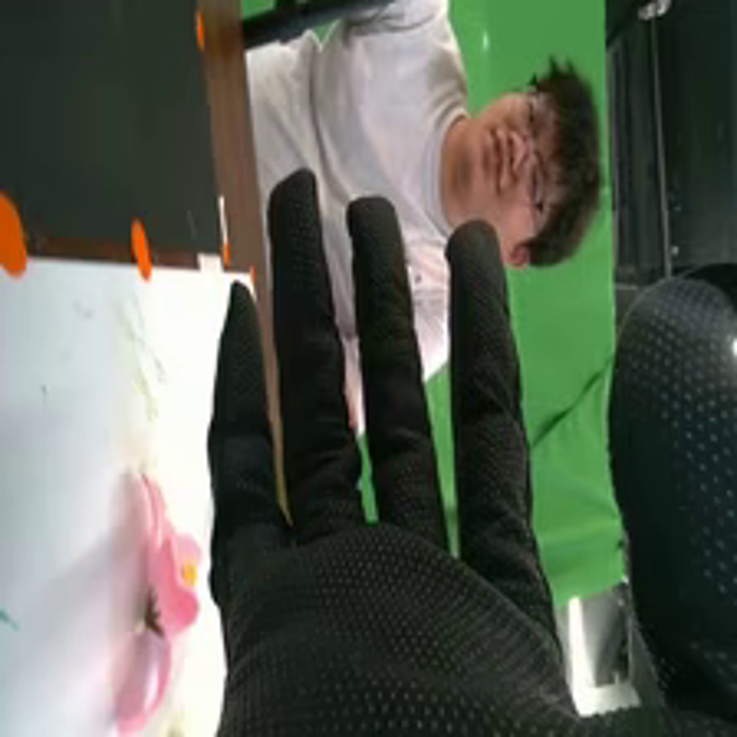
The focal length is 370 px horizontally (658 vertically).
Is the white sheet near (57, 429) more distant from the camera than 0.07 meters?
Yes.

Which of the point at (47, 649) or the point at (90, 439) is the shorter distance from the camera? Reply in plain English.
The closer one is the point at (47, 649).

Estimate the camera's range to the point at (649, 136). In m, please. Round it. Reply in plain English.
About 2.36 meters from the camera.

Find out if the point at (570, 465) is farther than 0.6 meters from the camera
Yes.

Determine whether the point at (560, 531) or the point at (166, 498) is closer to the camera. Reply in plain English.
Pretty sure it's the point at (166, 498).

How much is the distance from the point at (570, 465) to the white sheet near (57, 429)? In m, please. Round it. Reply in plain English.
Somewhere around 1.53 meters.

